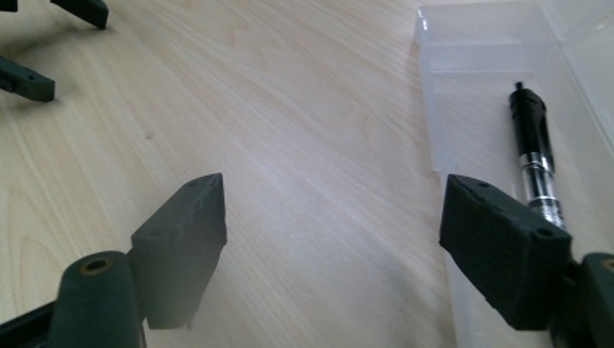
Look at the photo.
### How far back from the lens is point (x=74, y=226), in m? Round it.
Approximately 0.17 metres.

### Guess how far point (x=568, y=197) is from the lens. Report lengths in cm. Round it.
Approximately 15 centimetres.

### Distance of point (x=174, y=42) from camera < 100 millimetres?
Nope.

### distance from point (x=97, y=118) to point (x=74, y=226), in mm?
Approximately 82 millimetres.

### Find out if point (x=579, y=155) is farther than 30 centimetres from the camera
Nope.

